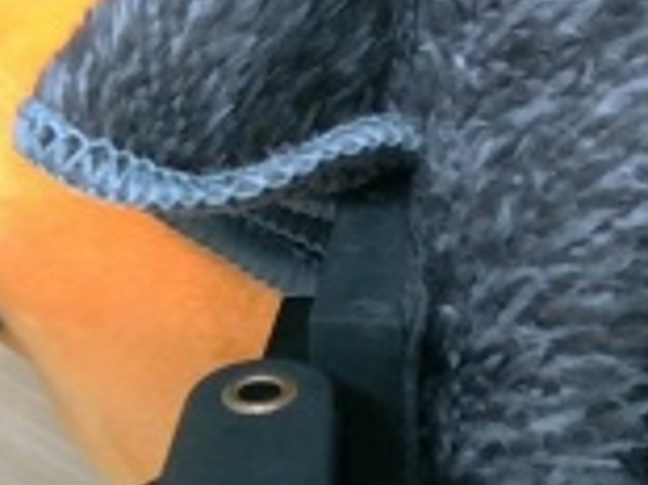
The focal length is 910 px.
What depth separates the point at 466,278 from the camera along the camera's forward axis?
80 millimetres

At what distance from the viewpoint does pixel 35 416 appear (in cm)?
23.1

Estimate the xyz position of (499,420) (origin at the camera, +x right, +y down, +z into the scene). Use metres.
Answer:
(0.015, 0.015, 0.077)

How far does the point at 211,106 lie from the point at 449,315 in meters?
0.031

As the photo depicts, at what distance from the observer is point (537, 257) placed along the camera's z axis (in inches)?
3.02

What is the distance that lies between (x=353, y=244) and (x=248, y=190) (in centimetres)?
1.2

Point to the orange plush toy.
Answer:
[31,206]

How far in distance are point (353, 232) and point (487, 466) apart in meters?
0.025

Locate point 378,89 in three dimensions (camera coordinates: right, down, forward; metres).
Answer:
(0.006, -0.016, 0.095)

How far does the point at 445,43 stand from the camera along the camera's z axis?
8.3 cm

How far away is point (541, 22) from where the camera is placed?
76mm

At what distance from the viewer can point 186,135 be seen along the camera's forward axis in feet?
0.295

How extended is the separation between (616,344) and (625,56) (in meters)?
0.025

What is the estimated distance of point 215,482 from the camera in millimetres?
62

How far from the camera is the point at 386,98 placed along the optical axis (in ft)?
0.311

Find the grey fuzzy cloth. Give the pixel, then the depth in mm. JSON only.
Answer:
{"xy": [595, 64], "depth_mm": 75}
